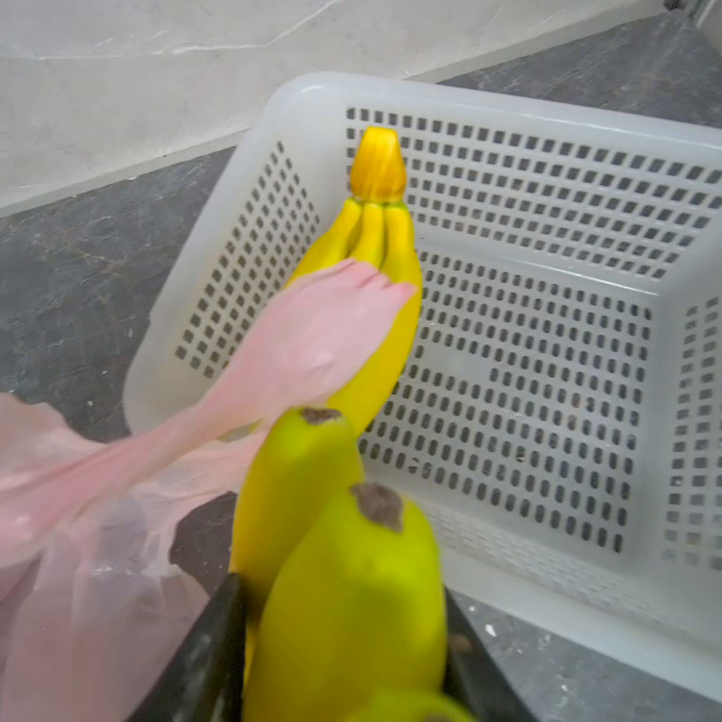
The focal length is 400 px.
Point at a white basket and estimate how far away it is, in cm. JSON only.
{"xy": [642, 429], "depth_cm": 27.9}
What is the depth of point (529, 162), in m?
0.270
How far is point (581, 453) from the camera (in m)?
0.284
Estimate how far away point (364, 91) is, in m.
0.272
